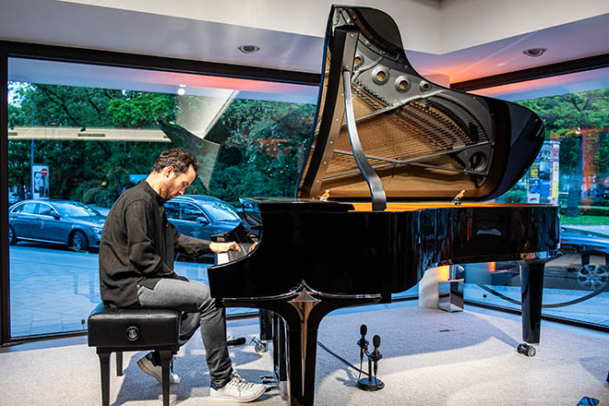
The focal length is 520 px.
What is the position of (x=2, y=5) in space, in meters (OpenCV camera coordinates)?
(-1.86, -1.21, 3.21)

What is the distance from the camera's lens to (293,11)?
3836mm

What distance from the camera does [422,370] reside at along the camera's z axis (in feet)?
11.1

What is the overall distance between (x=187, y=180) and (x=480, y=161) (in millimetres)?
2106

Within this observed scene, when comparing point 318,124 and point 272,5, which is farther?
point 272,5

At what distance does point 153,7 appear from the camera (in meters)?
3.38

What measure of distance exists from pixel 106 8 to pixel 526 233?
9.81ft

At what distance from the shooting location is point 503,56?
4406 mm

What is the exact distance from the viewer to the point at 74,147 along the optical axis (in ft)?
13.5

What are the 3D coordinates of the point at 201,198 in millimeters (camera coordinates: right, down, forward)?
(-900, -36, 4555)

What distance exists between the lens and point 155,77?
440 cm

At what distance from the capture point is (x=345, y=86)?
2.89 m

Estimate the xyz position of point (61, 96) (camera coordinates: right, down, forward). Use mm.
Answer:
(-1910, -837, 4090)

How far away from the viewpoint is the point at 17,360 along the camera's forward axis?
3.61 m

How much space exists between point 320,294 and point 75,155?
9.11ft

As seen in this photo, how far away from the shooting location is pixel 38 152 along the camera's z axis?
4.04 metres

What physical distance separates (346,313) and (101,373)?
105 inches

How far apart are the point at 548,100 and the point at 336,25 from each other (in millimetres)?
2845

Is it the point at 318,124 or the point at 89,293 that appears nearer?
the point at 318,124

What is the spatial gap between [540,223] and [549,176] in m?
1.75

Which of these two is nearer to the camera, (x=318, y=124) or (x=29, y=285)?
(x=318, y=124)
